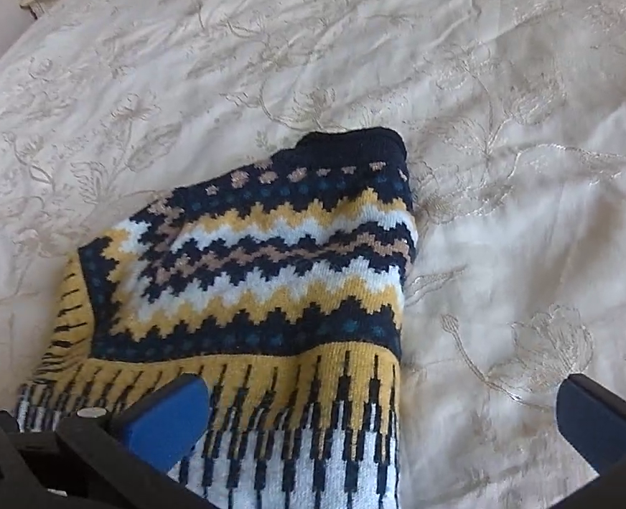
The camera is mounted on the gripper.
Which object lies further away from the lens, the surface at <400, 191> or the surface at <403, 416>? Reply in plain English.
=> It would be the surface at <400, 191>.
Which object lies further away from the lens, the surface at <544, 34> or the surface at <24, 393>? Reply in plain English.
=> It would be the surface at <544, 34>.
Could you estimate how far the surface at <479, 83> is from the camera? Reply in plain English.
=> The surface at <479, 83> sits about 361 millimeters away.
